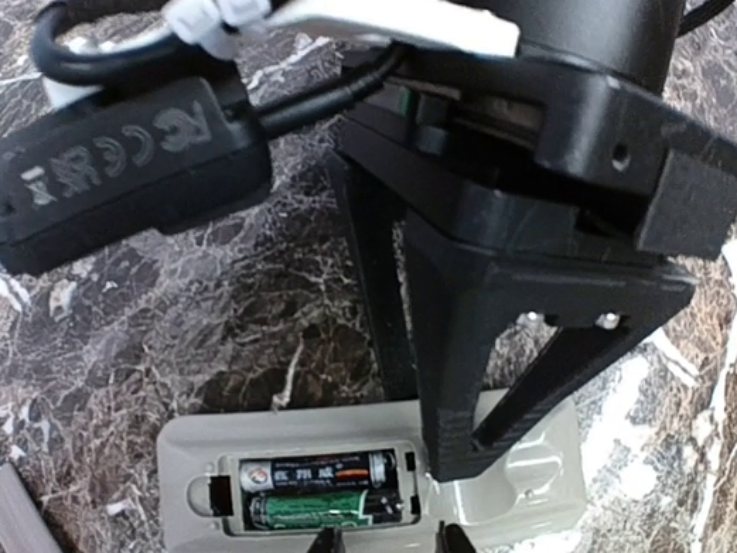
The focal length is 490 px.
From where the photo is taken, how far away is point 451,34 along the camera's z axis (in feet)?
0.216

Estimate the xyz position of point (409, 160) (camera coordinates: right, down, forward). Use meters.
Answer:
(0.007, -0.020, 0.083)

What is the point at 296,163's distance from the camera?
187 mm

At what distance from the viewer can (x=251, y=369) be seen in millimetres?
159

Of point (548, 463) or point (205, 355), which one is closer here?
point (548, 463)

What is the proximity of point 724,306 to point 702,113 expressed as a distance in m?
0.112

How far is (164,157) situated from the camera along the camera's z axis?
6.8 cm

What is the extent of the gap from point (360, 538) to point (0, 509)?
0.448ft

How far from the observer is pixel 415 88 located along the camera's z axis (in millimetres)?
88

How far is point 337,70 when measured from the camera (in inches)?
8.09

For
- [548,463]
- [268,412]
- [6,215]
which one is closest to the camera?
[6,215]

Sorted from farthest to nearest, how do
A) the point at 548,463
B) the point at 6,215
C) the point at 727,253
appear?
the point at 727,253 → the point at 548,463 → the point at 6,215

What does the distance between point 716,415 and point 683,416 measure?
0.060 ft

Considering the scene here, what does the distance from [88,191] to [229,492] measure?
9.6cm

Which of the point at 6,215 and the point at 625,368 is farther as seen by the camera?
the point at 625,368

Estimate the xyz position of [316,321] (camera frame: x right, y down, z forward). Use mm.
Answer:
(-18, 15, 166)

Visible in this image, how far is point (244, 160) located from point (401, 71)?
38 millimetres

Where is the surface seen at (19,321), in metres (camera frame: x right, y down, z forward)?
(-0.141, 0.017, 0.161)

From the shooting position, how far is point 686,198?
6.0 cm

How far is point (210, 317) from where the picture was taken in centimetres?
16.5

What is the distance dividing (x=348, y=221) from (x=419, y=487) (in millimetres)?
76

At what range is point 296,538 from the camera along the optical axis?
122 mm
